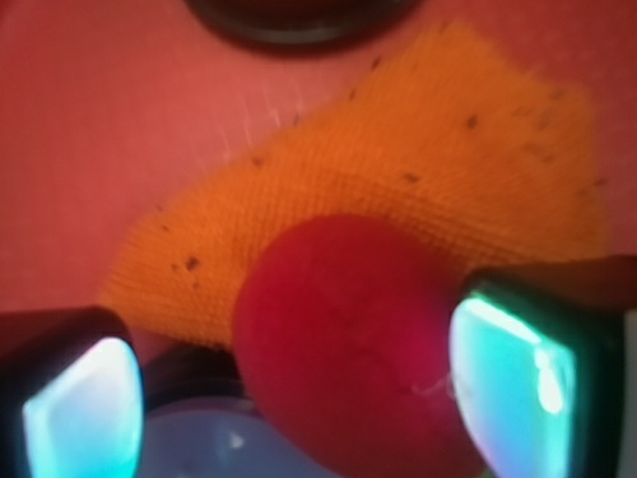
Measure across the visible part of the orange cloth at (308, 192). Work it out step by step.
Actual size: about 12.0 cm
Endpoints: (129, 236), (591, 124)
Size in pixels = sqrt((591 - 129)^2 + (236 - 124)^2) = 475 px
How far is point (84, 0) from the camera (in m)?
0.14
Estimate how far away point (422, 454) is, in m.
0.06
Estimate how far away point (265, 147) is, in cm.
10.5
